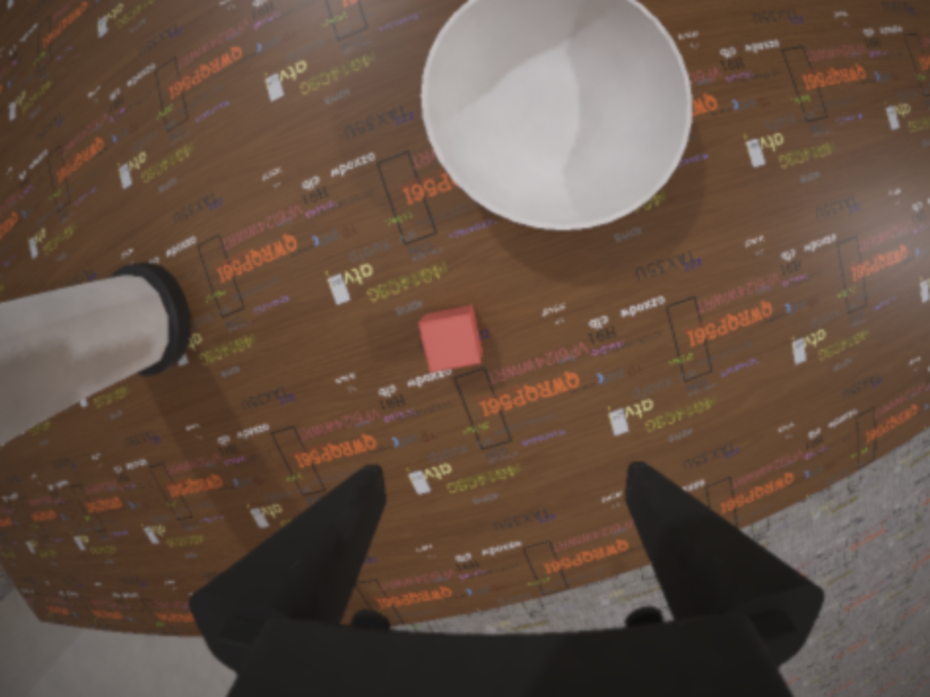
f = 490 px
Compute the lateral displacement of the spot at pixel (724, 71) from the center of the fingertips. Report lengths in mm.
right by 156 mm

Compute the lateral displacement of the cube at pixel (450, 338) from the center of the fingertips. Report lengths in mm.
left by 32 mm

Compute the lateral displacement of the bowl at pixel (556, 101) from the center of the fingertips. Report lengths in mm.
right by 34 mm

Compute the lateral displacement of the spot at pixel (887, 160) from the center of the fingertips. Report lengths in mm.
right by 315 mm

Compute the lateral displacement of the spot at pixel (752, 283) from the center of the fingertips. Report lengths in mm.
right by 179 mm

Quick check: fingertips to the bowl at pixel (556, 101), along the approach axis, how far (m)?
0.208 m

